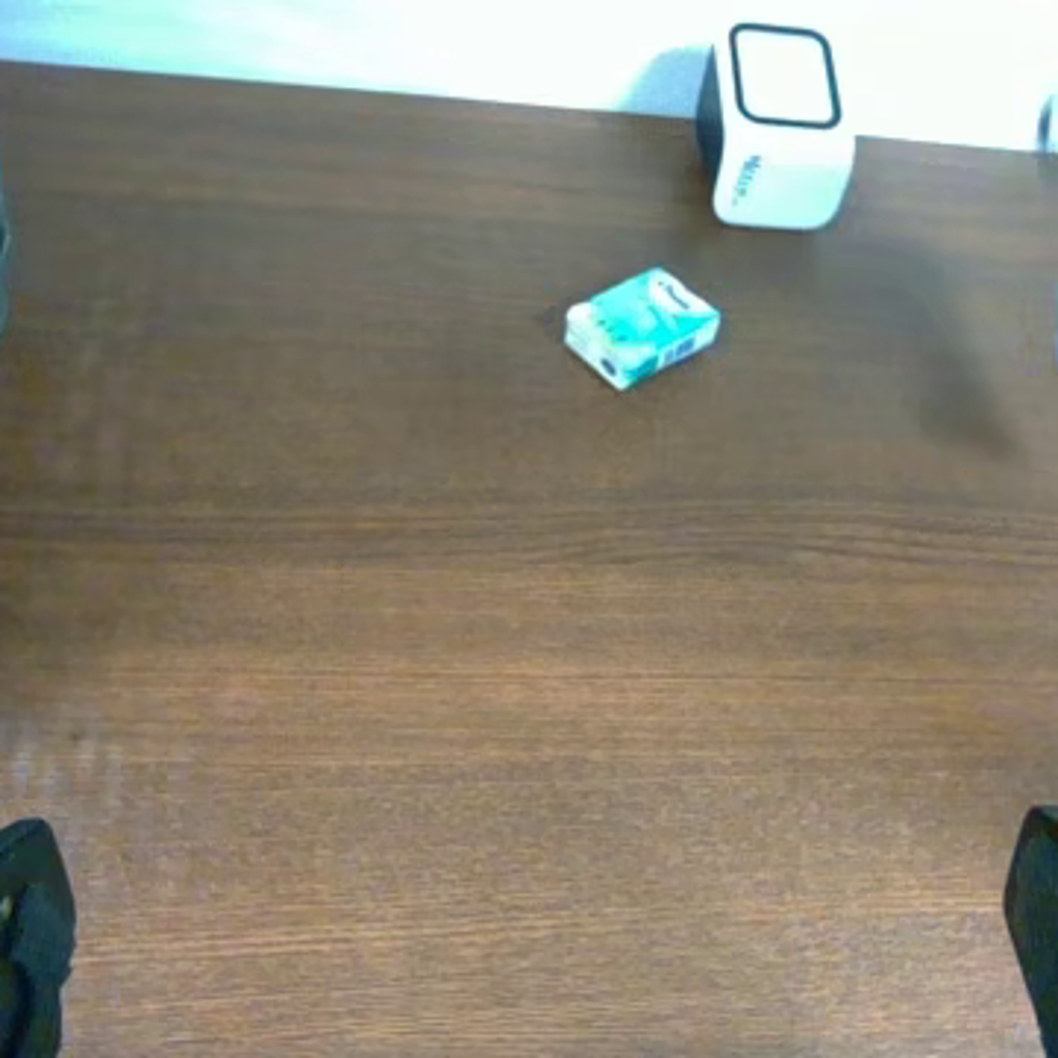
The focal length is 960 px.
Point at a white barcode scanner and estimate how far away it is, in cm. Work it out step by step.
Pixel: (768, 121)
Opposite edges: (697, 126), (844, 126)
Apparent size = 844 − 697 = 147 px
Actual size ≈ 9.8 cm
Distance from the camera = focal length × actual size ÷ apparent size = 960 × 9.8 ÷ 147 = 64.0 cm
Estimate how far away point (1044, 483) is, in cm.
53.7
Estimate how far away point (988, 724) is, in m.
0.435
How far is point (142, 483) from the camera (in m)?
0.452
